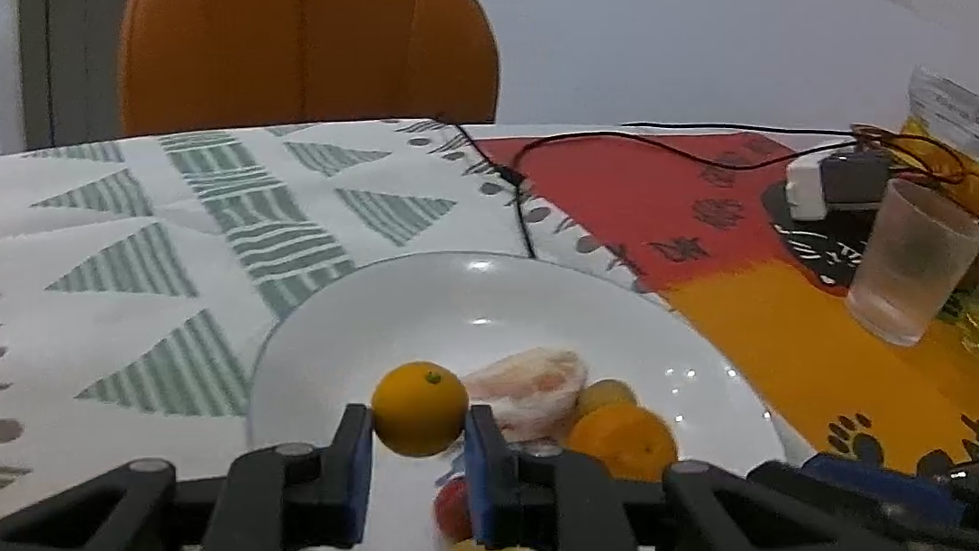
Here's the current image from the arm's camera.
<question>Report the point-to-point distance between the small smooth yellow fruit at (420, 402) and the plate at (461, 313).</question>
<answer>About 0.168 meters, straight-line.</answer>
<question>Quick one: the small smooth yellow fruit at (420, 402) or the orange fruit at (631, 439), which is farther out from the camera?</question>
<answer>The farther one is the orange fruit.</answer>
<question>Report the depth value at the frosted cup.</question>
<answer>Its depth is about 0.364 meters.</answer>
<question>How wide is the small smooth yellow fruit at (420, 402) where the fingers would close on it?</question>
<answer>Probably around 0.020 meters.</answer>
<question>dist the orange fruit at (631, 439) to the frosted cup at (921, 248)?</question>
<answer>approx 0.306 meters</answer>
